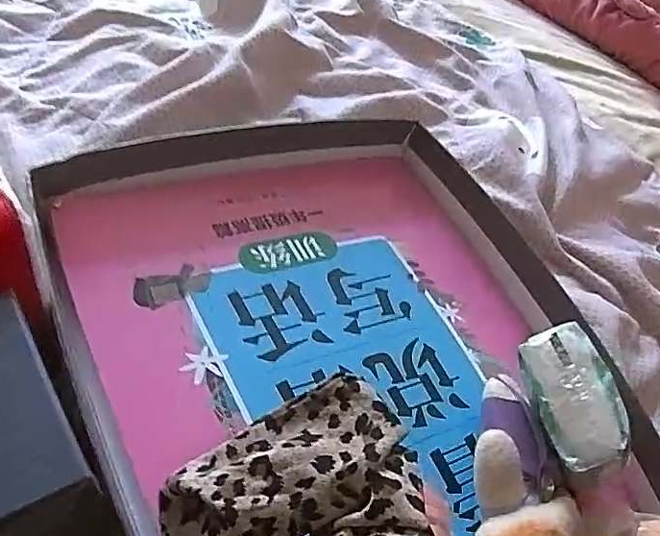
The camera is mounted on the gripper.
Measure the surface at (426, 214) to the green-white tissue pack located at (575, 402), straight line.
Approx. 16 centimeters.
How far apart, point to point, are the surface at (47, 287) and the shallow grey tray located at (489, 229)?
Approx. 23 centimeters.
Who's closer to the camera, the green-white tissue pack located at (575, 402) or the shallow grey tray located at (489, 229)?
The green-white tissue pack.
